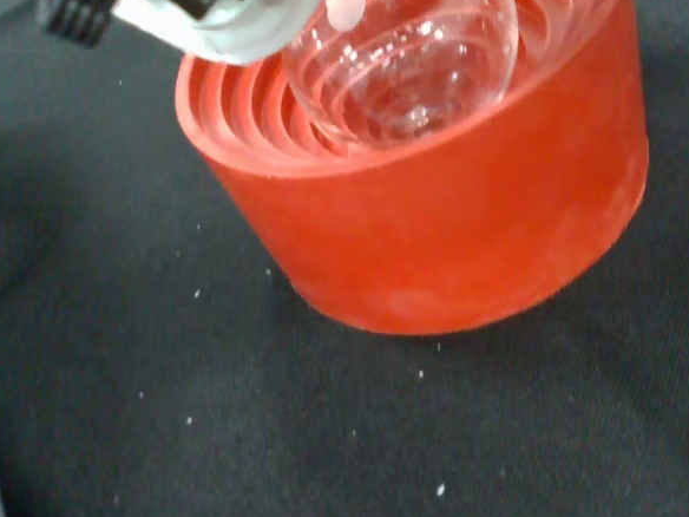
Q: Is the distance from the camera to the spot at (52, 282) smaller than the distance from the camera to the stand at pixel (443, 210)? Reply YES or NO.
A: NO.
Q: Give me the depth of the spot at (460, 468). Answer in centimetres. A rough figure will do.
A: 13 cm.
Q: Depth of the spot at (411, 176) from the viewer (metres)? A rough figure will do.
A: 0.12 m.
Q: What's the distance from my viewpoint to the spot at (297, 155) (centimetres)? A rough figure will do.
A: 15 cm.
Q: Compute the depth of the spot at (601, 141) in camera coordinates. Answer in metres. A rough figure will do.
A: 0.13 m.
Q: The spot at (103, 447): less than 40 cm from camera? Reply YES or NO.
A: YES.
